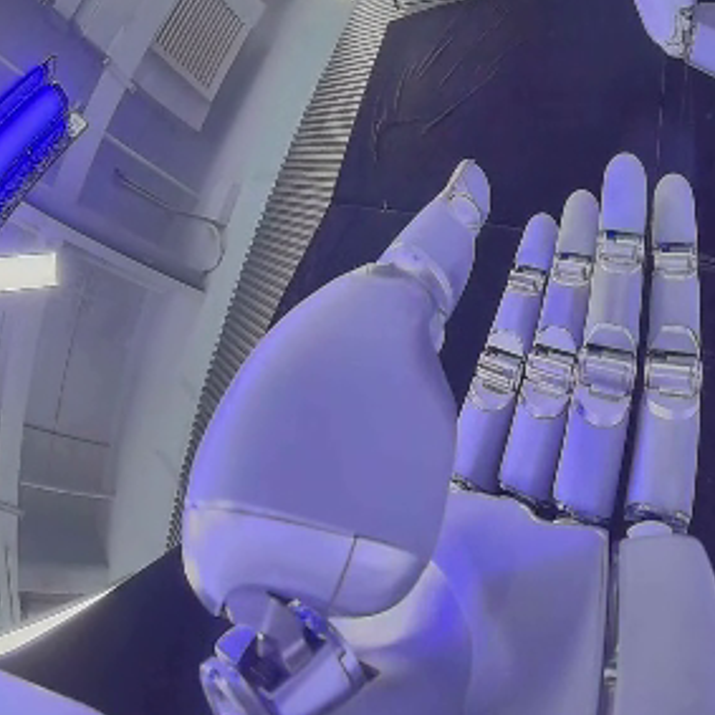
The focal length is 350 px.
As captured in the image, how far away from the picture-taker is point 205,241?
1751 millimetres

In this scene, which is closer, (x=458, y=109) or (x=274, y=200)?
(x=458, y=109)

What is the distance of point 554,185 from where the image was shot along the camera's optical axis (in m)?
0.673

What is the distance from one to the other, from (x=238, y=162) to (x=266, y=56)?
0.665m

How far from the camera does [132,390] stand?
1.795m

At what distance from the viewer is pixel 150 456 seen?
1679 millimetres

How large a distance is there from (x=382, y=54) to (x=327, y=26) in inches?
25.36

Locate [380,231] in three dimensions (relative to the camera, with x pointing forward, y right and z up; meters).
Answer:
(1.013, 0.065, 0.307)

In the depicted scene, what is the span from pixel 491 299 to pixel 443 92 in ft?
1.970

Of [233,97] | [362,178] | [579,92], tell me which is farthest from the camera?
[233,97]

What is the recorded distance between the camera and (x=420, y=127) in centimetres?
96.7

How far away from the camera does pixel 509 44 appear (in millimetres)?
788

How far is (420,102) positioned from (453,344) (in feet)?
2.235

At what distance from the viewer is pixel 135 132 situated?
5.000 ft

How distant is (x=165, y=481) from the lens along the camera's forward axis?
5.149 feet

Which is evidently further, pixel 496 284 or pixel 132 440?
pixel 132 440

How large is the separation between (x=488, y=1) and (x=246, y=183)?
4.339ft

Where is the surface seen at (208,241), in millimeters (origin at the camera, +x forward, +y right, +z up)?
(1738, -812, 469)

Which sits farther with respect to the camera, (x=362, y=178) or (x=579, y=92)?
(x=362, y=178)

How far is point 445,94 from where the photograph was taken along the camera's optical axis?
36.19 inches

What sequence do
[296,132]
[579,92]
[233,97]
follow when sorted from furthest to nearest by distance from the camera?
[233,97], [296,132], [579,92]

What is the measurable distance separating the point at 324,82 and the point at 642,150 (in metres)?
1.357

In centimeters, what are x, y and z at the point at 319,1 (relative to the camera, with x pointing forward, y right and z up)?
(164.5, -31.5, 170.5)
